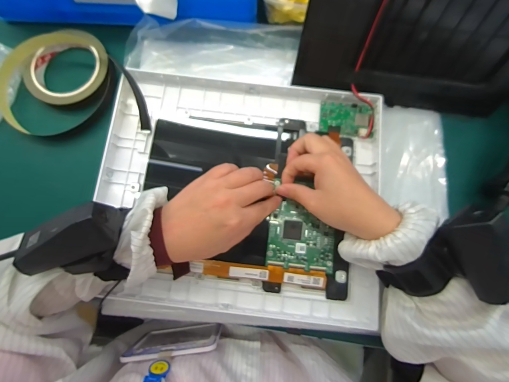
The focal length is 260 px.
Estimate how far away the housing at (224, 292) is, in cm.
28.4
